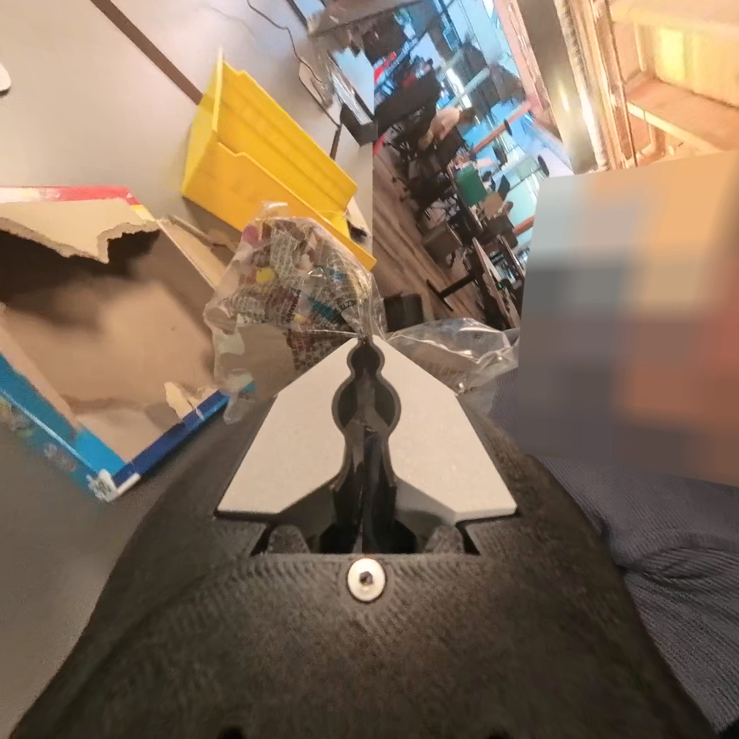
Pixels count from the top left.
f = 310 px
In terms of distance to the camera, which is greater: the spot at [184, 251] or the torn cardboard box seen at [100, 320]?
Of the spot at [184, 251] and the torn cardboard box seen at [100, 320], the one farther from the camera is the spot at [184, 251].
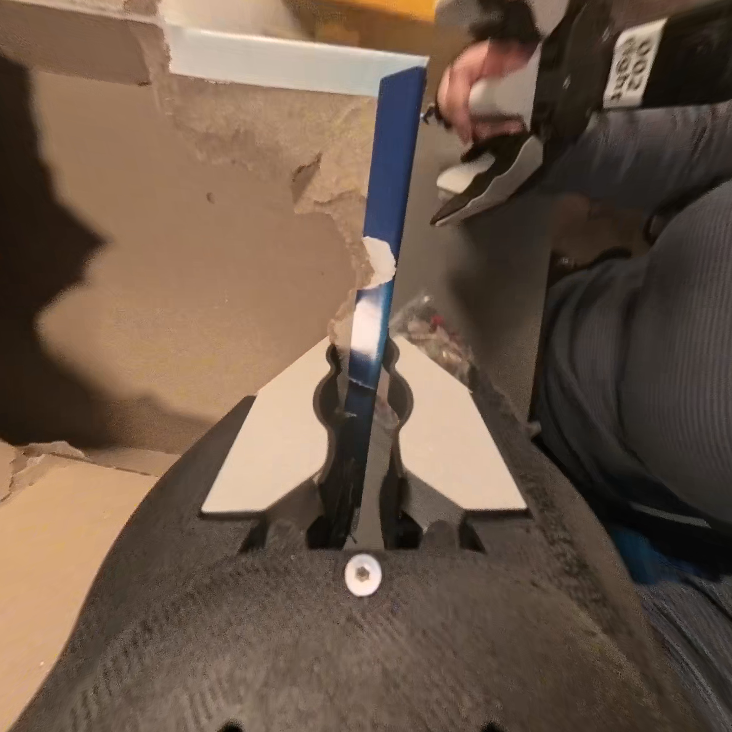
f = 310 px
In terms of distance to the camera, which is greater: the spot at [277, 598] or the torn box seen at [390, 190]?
Of the spot at [277, 598] and the torn box seen at [390, 190], the one farther from the camera is the torn box seen at [390, 190].
